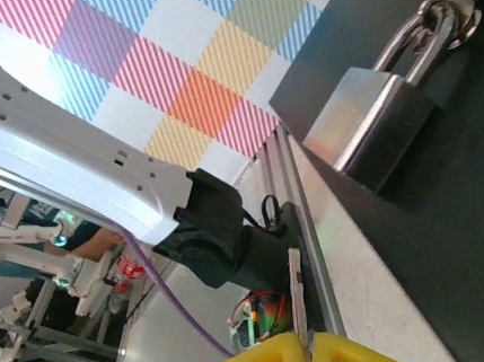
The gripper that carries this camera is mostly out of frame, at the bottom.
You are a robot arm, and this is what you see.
Is the padlock seen at (376, 112) left or right of the gripper, and by how much? In centimetres, please.
Answer:
1.5 to the right
how far is the padlock seen at (376, 112) in front of gripper along the direction its pointing
In centimetres, please. Just the number.
Answer:
3.1
Up or down relative to the camera picture to get the arm pointing at the padlock seen at (376, 112)?
Answer:
up
